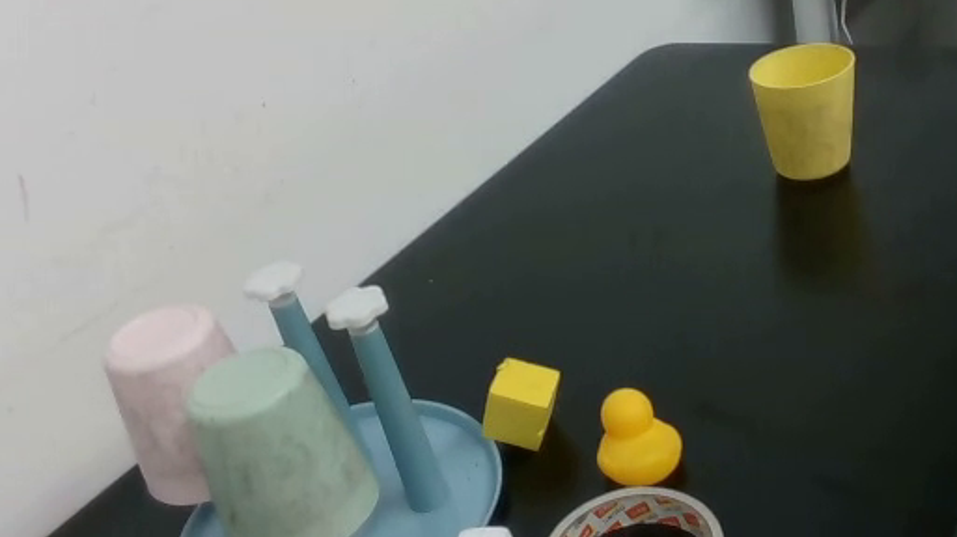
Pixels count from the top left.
After a quarter turn to the left, which edge would the yellow cup be closer to, the bottom or top? Answer: top
Drag the yellow cup horizontally toward the nearest side edge of the frame. Which of its sides is at the front, left or right? Answer: right
